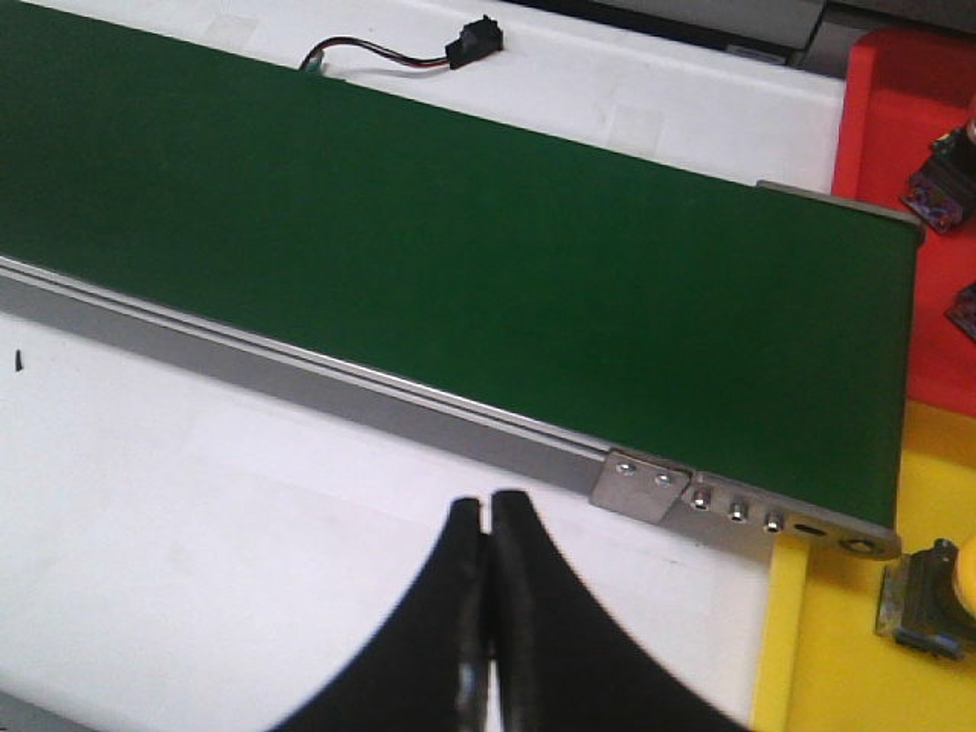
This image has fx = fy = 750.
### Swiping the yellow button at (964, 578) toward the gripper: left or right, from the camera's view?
Left

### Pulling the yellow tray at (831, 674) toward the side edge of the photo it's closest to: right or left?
Right

